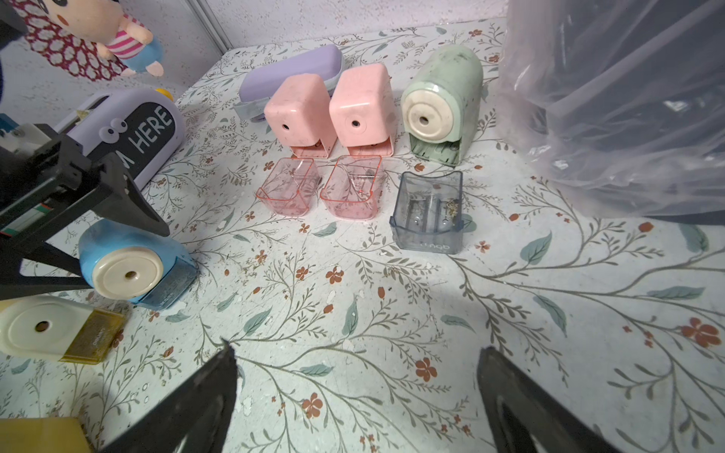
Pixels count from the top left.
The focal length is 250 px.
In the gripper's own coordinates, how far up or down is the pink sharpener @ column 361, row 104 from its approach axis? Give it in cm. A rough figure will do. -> The up/down offset of the pink sharpener @ column 361, row 104 from the tool axis, in the tool frame, is 7 centimeters up.
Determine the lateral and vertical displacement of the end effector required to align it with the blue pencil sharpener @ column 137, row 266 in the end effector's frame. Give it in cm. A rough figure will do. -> Move the gripper 21 centimeters left and 5 centimeters down.
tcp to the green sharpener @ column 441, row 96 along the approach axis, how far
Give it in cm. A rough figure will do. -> Close to 16 centimeters.
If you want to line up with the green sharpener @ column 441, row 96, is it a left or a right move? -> Right, judging by the image.
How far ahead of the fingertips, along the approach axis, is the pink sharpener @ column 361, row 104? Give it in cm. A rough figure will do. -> 20 centimeters more.
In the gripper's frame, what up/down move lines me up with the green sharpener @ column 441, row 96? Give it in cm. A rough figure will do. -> The up/down offset of the green sharpener @ column 441, row 96 from the tool axis, in the gripper's own frame, is 8 centimeters up.
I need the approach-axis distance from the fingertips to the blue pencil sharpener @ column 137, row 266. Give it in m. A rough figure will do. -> Still 0.13 meters.
